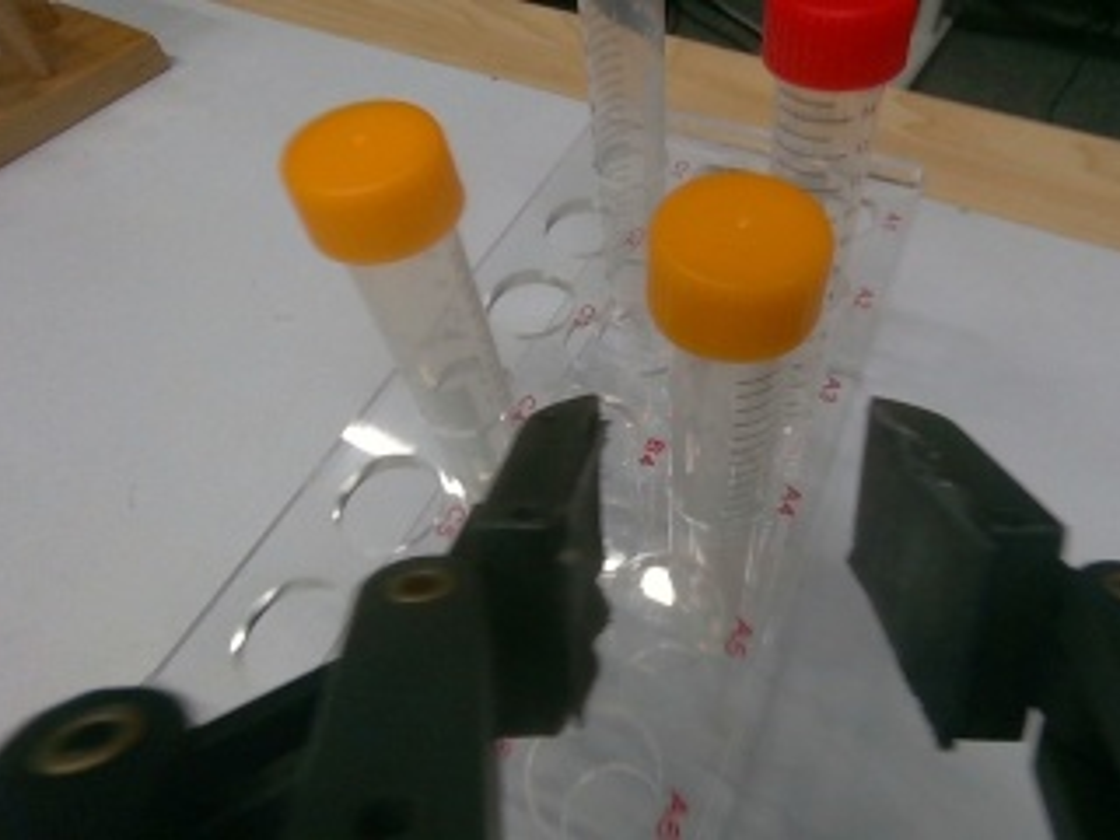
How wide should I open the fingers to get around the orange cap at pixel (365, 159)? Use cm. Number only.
2.0

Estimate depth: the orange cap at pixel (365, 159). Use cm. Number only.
9.3

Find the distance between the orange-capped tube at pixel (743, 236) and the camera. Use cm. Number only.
8.3

